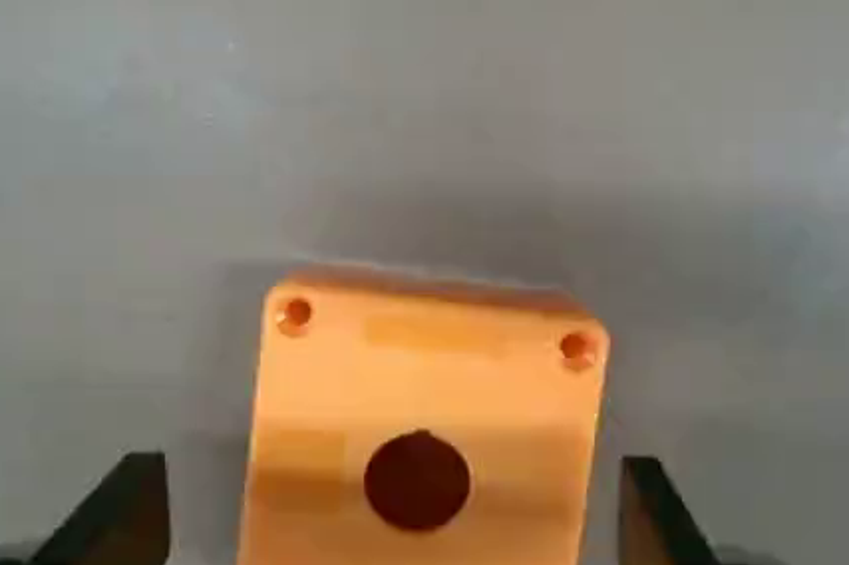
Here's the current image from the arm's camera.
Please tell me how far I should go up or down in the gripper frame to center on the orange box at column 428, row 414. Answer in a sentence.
Shift 0.010 meters up to line up.
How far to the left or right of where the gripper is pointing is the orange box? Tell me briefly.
Something like 0.006 meters to the right.
